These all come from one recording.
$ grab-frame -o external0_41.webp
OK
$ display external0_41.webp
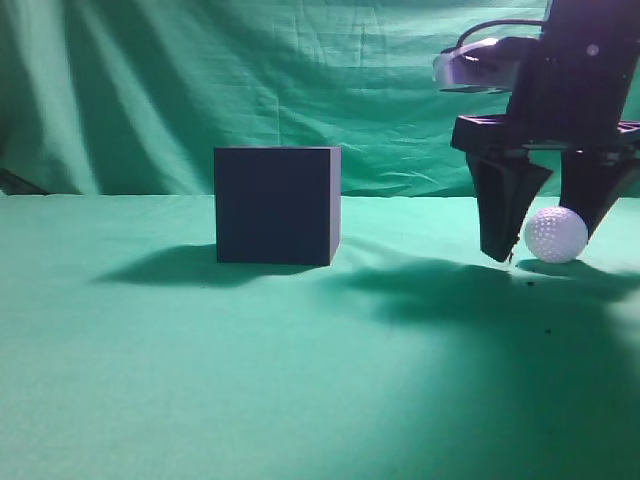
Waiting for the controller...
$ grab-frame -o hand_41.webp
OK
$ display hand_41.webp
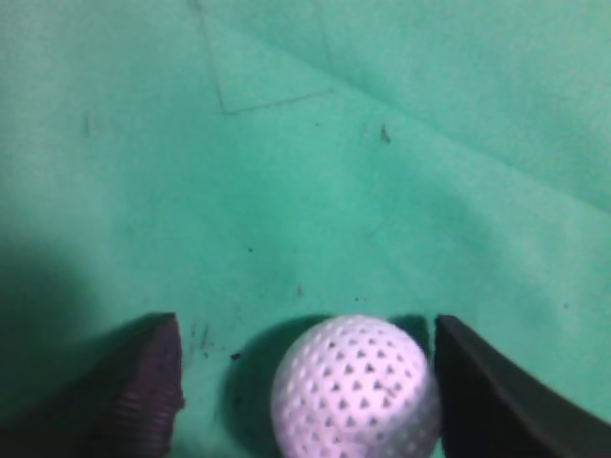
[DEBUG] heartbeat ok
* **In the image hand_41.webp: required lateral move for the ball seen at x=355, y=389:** right
